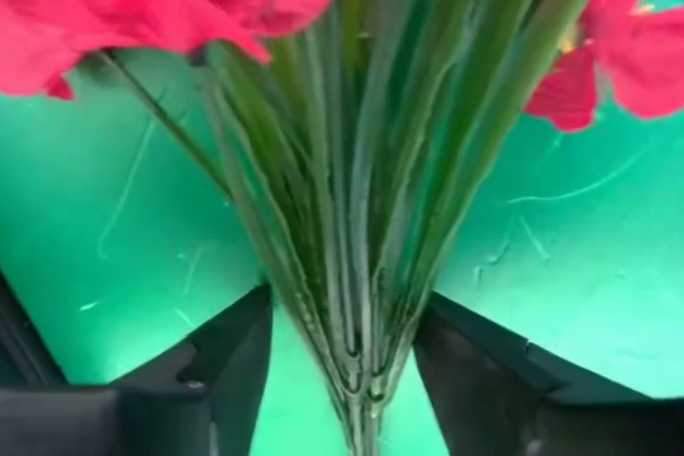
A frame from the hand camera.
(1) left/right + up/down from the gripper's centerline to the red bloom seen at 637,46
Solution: 0.049 m to the right, 0.061 m up
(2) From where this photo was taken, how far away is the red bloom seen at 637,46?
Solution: 0.069 m
